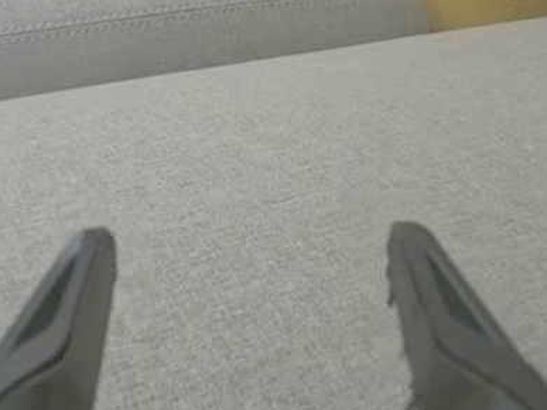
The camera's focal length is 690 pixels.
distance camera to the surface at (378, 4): 23.0 in.
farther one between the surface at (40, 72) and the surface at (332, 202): The surface at (40, 72).
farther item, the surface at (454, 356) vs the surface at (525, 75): The surface at (525, 75).
